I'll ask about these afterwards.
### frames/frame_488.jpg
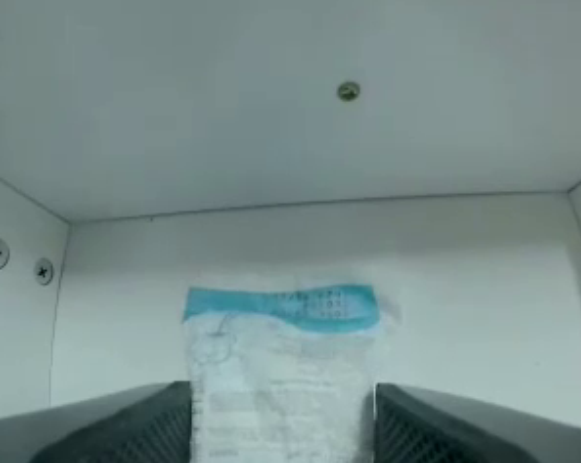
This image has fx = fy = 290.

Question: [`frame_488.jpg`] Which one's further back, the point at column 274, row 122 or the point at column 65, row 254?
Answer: point at column 65, row 254

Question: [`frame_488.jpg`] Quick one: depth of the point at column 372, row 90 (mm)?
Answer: 88

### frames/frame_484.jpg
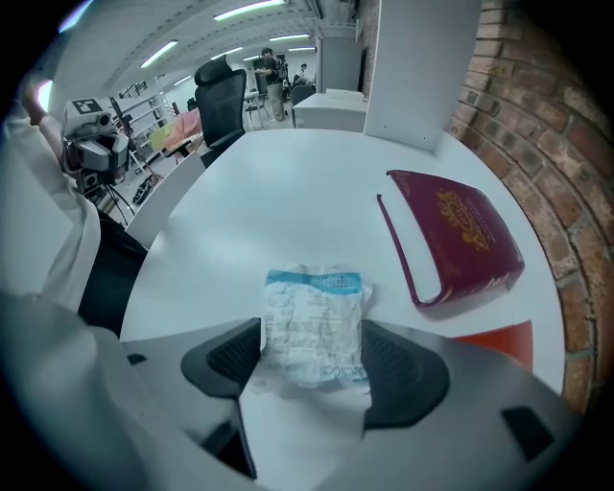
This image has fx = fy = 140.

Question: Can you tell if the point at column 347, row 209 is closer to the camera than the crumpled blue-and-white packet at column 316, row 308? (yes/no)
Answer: No

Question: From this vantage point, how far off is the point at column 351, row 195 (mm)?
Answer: 200

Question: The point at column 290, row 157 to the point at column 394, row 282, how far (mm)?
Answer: 282

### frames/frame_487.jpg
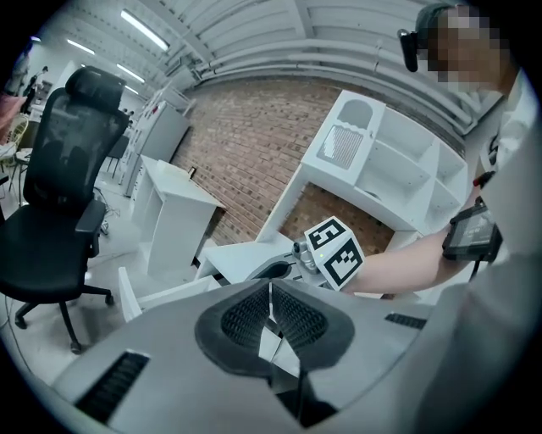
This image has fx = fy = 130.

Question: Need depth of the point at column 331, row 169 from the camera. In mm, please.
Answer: 578

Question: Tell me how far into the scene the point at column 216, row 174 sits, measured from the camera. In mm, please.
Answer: 1298

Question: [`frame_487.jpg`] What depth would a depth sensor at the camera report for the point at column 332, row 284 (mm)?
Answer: 150

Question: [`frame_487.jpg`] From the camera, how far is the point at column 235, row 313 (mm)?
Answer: 64

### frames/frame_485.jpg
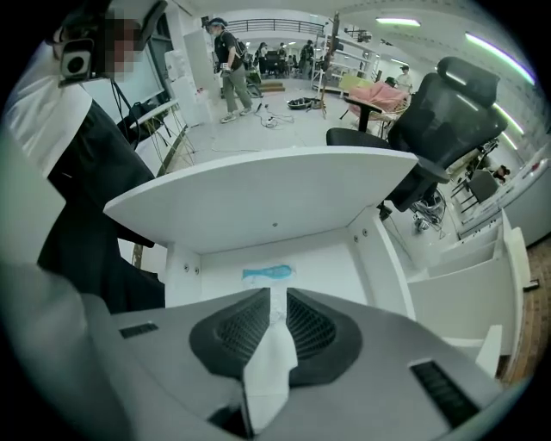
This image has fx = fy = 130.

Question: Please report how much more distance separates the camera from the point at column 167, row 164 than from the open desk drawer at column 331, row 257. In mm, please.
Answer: 1063

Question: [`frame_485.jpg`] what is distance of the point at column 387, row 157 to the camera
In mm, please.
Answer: 109

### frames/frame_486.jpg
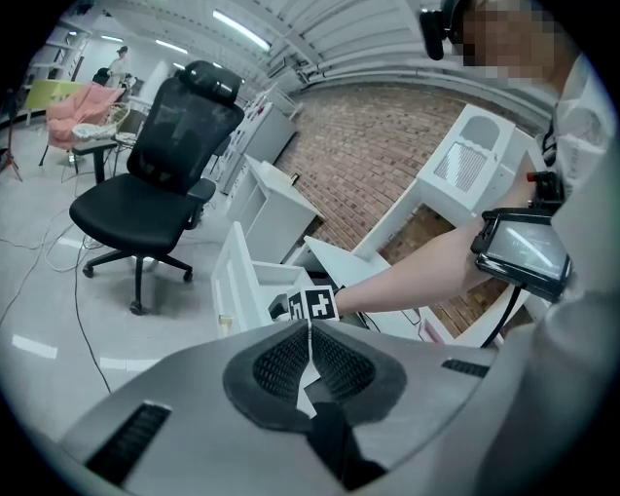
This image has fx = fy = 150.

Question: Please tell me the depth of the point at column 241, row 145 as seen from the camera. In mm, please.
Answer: 1868

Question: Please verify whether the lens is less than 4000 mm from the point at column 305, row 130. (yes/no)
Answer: Yes

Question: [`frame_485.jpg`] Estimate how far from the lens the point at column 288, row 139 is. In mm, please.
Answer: 1374

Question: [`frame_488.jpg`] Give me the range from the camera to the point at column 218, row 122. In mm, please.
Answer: 96

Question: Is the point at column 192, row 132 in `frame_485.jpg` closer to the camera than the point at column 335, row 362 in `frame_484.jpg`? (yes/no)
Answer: No

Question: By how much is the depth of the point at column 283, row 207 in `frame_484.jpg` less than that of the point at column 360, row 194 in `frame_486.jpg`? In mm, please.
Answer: 936

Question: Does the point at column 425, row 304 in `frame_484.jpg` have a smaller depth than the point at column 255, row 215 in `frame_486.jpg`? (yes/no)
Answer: Yes

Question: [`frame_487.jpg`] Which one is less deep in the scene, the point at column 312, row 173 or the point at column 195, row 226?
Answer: point at column 312, row 173

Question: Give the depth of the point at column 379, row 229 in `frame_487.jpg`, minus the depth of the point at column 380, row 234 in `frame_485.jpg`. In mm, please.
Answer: 540

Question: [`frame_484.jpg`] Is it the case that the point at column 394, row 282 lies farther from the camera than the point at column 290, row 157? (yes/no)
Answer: No

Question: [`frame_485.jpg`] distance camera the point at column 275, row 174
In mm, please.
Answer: 113

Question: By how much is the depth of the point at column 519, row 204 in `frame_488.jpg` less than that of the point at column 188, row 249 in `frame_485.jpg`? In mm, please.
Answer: 44

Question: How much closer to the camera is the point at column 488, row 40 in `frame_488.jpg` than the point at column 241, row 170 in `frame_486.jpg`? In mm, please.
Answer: 1539

